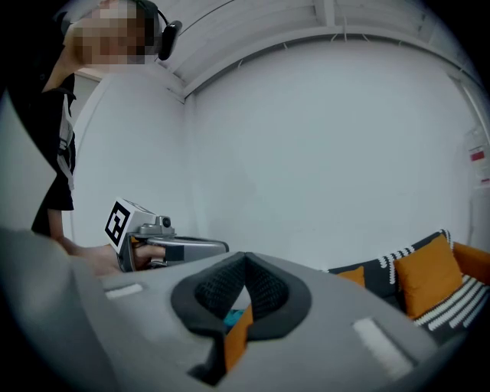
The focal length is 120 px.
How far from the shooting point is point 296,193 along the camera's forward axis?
0.719 meters

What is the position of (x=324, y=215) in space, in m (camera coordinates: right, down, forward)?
(0.493, 0.130, 0.637)

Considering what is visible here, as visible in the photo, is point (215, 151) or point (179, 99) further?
point (179, 99)

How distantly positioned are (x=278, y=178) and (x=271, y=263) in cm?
73.8

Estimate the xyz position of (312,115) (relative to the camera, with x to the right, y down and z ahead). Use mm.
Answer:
(481, -587, 681)

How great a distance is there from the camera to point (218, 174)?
3.154ft

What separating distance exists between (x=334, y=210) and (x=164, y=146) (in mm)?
1467

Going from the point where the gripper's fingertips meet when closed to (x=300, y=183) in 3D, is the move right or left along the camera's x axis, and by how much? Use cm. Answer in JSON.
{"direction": "right", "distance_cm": 36.1}

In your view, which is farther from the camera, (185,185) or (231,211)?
(185,185)

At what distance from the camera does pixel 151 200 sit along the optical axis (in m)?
0.735

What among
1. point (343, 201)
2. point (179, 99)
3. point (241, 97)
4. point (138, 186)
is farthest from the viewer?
point (179, 99)

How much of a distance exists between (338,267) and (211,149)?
4.456 ft

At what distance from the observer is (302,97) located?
0.708m

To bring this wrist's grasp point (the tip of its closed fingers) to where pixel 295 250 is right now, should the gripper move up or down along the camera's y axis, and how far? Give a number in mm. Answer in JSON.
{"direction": "down", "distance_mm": 322}

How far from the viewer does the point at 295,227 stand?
708 millimetres

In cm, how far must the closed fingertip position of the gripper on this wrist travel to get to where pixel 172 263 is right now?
9.6

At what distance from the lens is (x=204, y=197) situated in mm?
1005

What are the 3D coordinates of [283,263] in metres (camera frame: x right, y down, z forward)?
(0.029, 0.054, 0.080)

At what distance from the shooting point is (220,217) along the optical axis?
935mm

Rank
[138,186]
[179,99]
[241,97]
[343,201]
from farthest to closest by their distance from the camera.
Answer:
[179,99] → [241,97] → [138,186] → [343,201]

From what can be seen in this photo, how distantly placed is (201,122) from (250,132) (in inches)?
25.31

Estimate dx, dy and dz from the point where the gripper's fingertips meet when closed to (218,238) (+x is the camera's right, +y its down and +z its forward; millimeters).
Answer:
(-232, 314, 830)

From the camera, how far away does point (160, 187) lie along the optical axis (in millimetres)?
819

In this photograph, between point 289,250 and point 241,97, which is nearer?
point 289,250

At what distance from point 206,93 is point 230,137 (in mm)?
912

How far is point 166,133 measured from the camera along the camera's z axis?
36.85 inches

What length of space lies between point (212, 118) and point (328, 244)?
1469 mm
